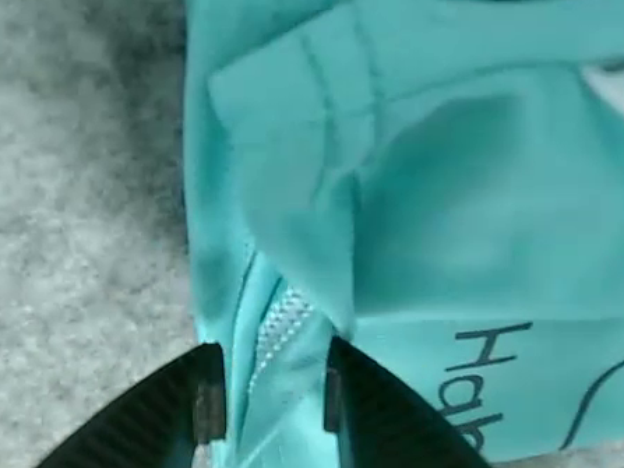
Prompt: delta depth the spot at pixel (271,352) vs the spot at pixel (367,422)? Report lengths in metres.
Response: 0.030 meters.

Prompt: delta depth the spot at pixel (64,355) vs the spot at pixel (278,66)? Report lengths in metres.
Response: 0.036 meters.

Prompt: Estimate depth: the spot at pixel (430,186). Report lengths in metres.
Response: 0.120 meters.

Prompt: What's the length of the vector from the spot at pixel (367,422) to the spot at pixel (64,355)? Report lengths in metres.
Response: 0.071 meters.

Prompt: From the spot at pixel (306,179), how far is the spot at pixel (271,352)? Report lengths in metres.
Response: 0.046 meters.

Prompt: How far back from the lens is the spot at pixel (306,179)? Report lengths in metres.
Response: 0.107 meters.

